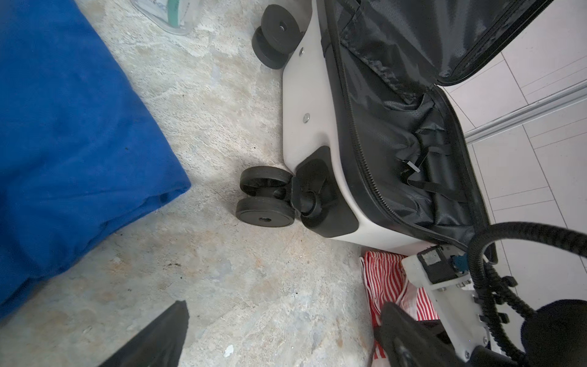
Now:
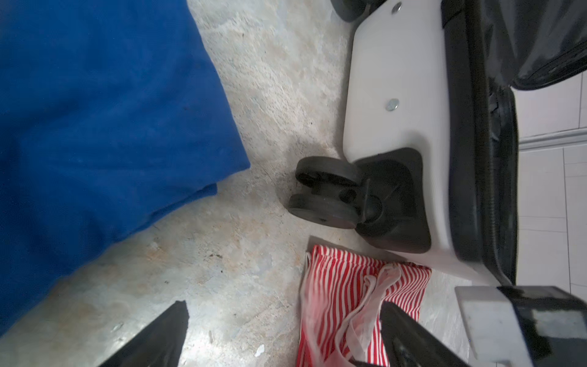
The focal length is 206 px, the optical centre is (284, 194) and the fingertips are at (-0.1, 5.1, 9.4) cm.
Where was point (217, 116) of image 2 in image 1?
[155, 151]
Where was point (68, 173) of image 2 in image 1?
[40, 205]
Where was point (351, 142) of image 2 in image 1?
[286, 154]
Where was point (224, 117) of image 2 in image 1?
[163, 151]
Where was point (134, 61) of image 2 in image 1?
[87, 125]
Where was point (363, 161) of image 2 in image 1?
[299, 167]
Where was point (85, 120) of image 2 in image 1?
[51, 168]
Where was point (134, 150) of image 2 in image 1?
[88, 182]
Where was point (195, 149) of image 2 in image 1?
[137, 176]
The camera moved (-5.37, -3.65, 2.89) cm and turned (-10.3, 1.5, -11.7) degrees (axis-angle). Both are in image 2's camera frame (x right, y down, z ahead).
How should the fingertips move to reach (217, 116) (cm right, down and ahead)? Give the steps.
Same point in image 1: (155, 151)
Lens distortion: small
With the camera's turn undone = (155, 151) rotated by (10.3, -1.5, 11.7) degrees = (154, 81)
Shift in x = 154 - 217 = -63 px
Pixels from centre = 154 - 284 = -130 px
Depth = (focal length · move right - pixels from centre · move ahead) / shift = (206 · (-5.37) - (-130) · 2.89) / (-63) = (-1106.22 - (-375.7)) / (-63) = -730.52 / (-63) = 11.6 cm
Right of the camera ≈ -3.8 cm
Down from the camera ≈ -4.1 cm
Offset = (right, down, depth) - fingertips = (-3.8, -4.1, 11.6) - (-0.1, 5.1, 9.4) = (-3.7, -9.2, 2.2) cm
Between the fingers? no
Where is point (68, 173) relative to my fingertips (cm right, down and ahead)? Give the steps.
Same point in image 1: (40, 205)
Lens distortion: small
With the camera's turn undone = (40, 205) rotated by (10.3, -1.5, 11.7) degrees = (26, 114)
Shift in y = 114 - 173 = -59 px
Pixels from centre = 114 - 194 = -80 px
Depth = (focal length · move down - pixels from centre · move ahead) / shift = (206 · (-3.65) - (-80) · 2.89) / (-59) = (-751.9 - (-231.2)) / (-59) = -520.7 / (-59) = 8.8 cm
Right of the camera = (x - centre x) · depth / focal length = (68 - 284) · 8.8 / 206 = -9.2 cm
Down from the camera = (y - centre y) · depth / focal length = (173 - 194) · 8.8 / 206 = -0.9 cm
Offset = (right, down, depth) - fingertips = (-9.2, -0.9, 8.8) - (-0.1, 5.1, 9.4) = (-9.1, -6.0, -0.6) cm
Between the fingers? no
